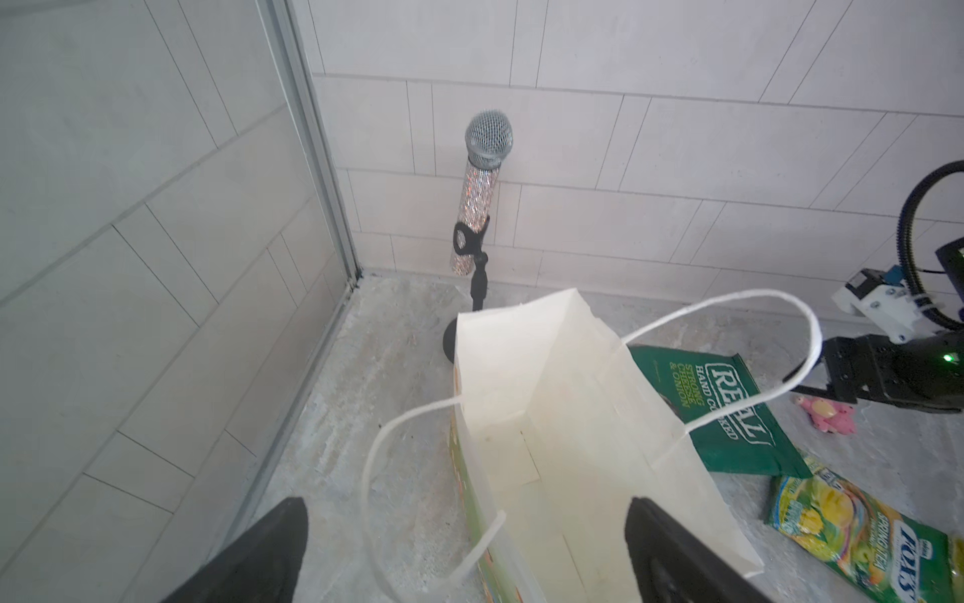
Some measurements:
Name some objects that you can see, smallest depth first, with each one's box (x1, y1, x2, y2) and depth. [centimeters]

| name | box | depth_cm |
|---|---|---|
| microphone | [442, 110, 513, 362] | 37.7 |
| green chip bag | [630, 346, 811, 477] | 46.9 |
| pink toy | [794, 395, 856, 435] | 49.3 |

